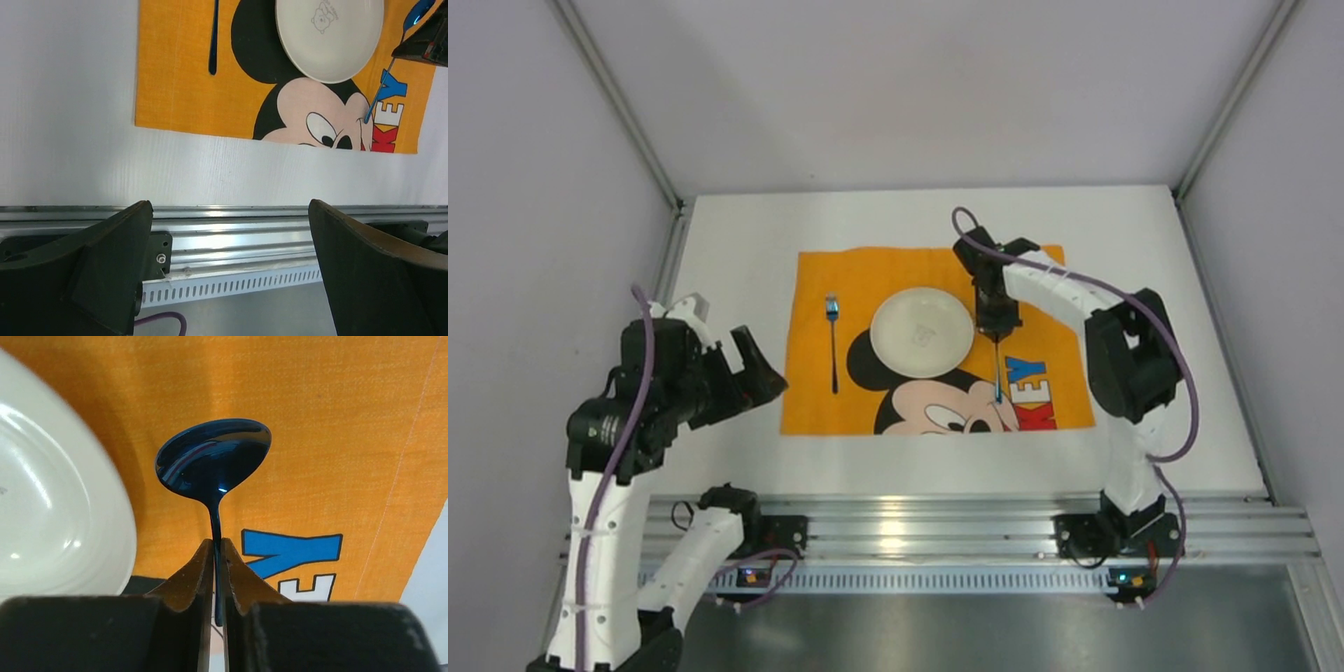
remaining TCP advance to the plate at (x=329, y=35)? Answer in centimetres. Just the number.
35.4
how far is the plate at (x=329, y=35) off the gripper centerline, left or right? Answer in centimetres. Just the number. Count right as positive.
15.5
